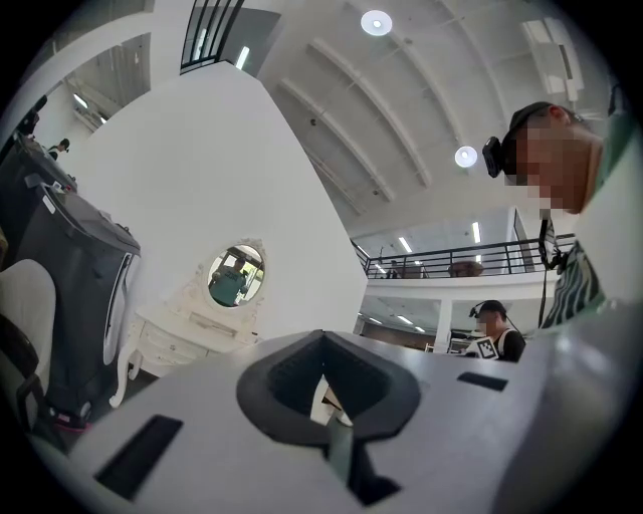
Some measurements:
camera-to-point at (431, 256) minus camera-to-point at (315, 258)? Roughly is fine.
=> 2.1 m.
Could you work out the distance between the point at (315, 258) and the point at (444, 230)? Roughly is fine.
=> roughly 5.3 m
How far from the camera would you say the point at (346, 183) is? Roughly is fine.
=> Somewhere near 5.7 m.
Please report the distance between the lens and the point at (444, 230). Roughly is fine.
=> Estimated at 4.5 m.
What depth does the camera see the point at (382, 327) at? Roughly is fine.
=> 7.3 m from the camera.
